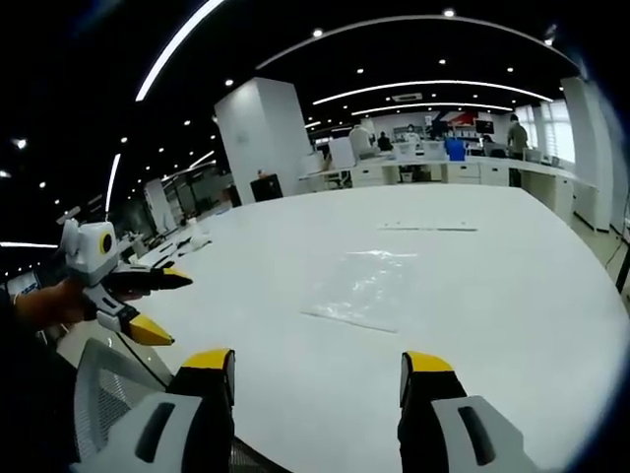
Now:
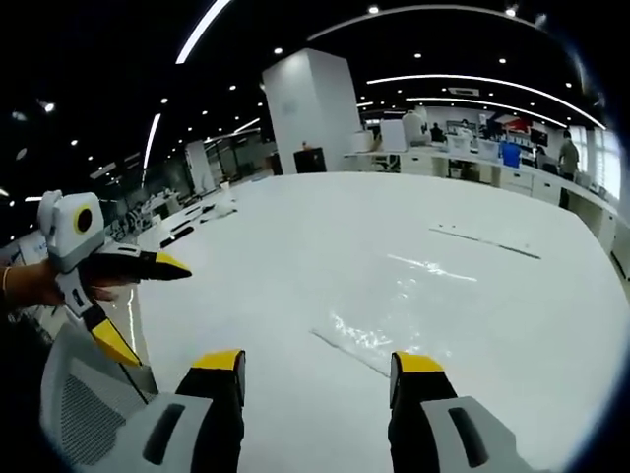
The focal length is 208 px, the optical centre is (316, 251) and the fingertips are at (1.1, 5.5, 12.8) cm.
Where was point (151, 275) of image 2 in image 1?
[160, 286]
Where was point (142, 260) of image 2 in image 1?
[152, 274]
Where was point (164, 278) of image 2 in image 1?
[172, 287]
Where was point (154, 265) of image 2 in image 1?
[163, 277]
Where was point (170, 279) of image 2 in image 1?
[177, 287]
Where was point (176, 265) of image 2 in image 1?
[181, 275]
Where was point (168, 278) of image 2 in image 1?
[175, 286]
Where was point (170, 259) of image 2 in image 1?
[176, 272]
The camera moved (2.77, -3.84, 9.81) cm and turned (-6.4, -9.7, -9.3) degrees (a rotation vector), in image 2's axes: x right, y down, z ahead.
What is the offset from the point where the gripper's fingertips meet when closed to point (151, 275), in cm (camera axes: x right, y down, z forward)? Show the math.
In image 1: (160, 286)
Lens distortion: too large to triangulate
Depth by eye ≈ 18.6 cm
Right of the camera ≈ -19.4 cm
Down from the camera ≈ 2.8 cm
From the fingertips = (right, down, depth) - fingertips = (-19.4, 2.8, 18.6) - (1.1, 5.5, 12.8) = (-20.5, -2.7, 5.8) cm
If I closed now, would that point be between the fingertips? no
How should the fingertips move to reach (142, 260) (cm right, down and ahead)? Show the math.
In image 1: (152, 274)
Lens distortion: too large to triangulate
Depth by eye ≈ 17.8 cm
Right of the camera ≈ -20.1 cm
Down from the camera ≈ 1.1 cm
From the fingertips = (right, down, depth) - fingertips = (-20.1, 1.1, 17.8) - (1.1, 5.5, 12.8) = (-21.2, -4.4, 5.0) cm
If I closed now, would that point be between the fingertips? no
